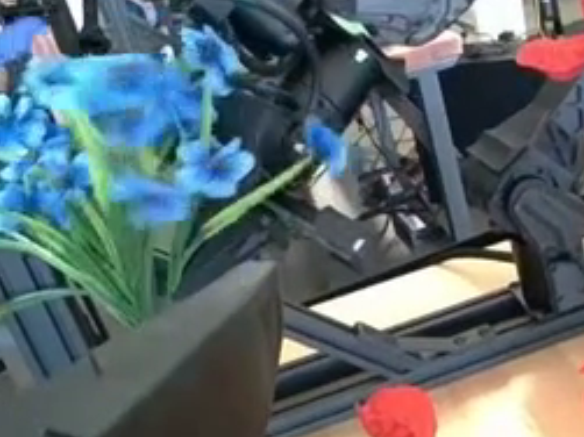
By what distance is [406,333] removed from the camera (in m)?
0.62

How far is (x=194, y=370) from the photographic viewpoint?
78 mm

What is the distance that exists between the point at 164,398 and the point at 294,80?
0.42m

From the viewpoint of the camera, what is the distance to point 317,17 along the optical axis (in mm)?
482

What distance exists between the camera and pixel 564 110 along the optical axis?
533 mm

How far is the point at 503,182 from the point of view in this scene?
53.1 centimetres

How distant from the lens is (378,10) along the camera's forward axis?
0.47 m

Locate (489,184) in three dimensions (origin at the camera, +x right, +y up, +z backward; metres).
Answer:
(0.147, 0.025, -0.541)

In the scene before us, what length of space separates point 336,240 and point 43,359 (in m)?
0.23

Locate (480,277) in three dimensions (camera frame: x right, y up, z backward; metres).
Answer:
(0.178, -0.055, -0.691)

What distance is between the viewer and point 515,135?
54.5 centimetres

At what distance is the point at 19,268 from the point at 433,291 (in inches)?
14.05

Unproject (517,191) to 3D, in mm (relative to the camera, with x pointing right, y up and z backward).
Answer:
(165, 19, -529)

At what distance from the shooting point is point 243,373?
3.58 inches

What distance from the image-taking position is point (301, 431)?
58.9 cm
